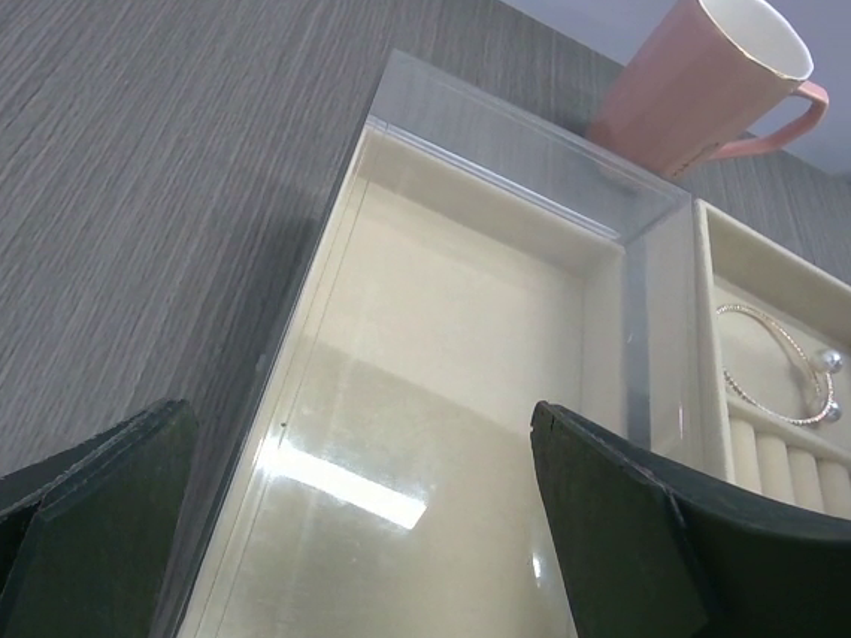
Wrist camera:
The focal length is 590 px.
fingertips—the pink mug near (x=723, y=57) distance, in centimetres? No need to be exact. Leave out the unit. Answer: 30
